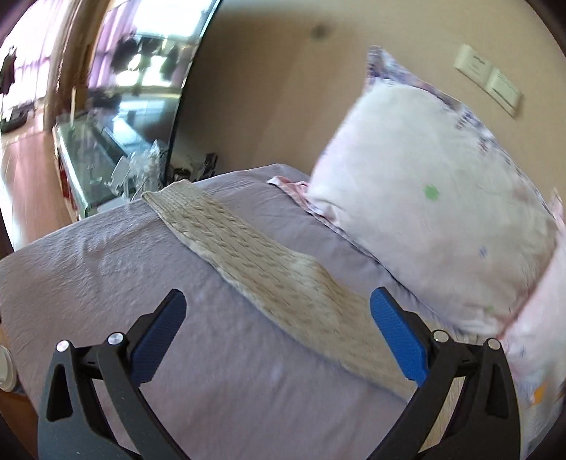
the lilac bed sheet @ (99,275) depth from viewpoint ... 145 millimeters
Euclidean distance the long beige knitted garment @ (252,261) to the surface at (334,386) ... 153 millimeters
foreground pick, the surface at (231,372) vs the surface at (336,233) ... the surface at (231,372)
